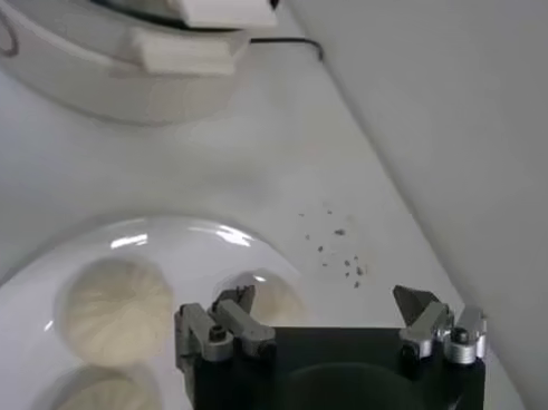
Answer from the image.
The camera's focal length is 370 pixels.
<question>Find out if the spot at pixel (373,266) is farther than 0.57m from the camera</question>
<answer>no</answer>
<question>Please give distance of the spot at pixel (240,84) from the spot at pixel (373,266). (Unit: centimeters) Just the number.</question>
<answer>29.4</answer>
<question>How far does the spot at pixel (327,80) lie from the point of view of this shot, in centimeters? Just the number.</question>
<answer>56.2</answer>
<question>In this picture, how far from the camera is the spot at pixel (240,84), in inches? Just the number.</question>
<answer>19.3</answer>
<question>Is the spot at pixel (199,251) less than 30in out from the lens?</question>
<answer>yes</answer>
